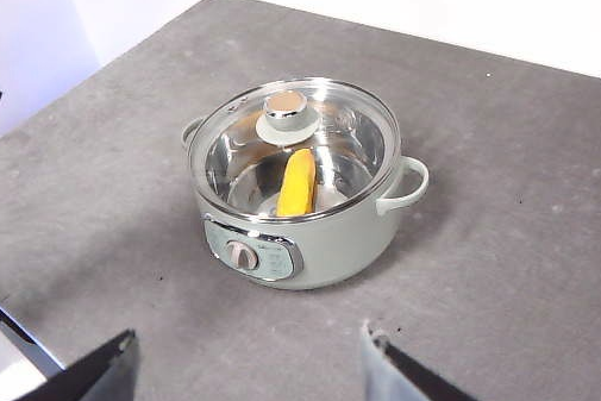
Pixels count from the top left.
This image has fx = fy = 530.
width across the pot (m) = 0.248
